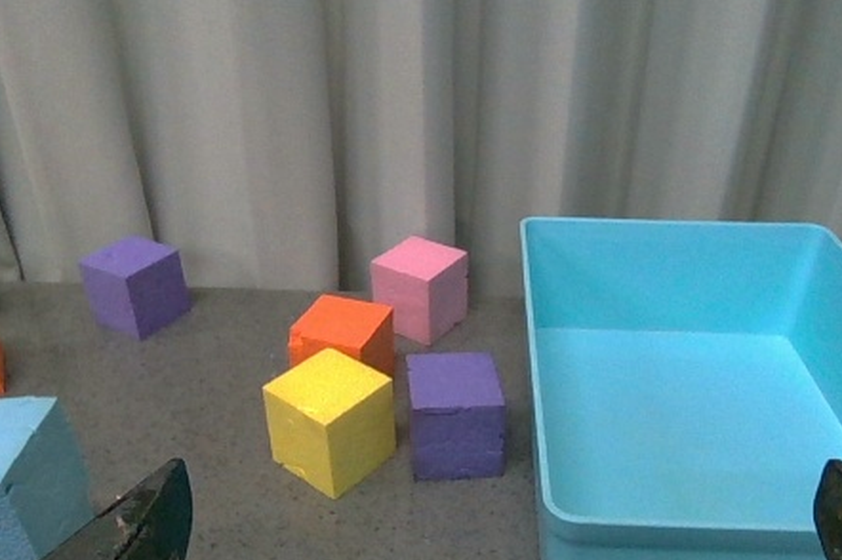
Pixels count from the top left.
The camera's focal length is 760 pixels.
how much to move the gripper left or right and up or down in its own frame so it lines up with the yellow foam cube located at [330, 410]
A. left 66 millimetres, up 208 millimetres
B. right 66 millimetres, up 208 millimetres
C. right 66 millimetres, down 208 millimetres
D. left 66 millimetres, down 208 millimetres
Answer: D
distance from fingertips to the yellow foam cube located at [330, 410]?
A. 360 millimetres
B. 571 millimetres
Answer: A
